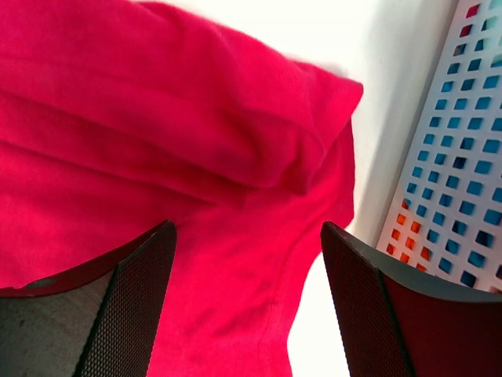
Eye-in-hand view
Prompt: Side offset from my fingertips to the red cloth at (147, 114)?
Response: left by 39mm

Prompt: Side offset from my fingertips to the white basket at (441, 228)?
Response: right by 104mm

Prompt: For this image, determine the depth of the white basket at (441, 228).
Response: roughly 162mm

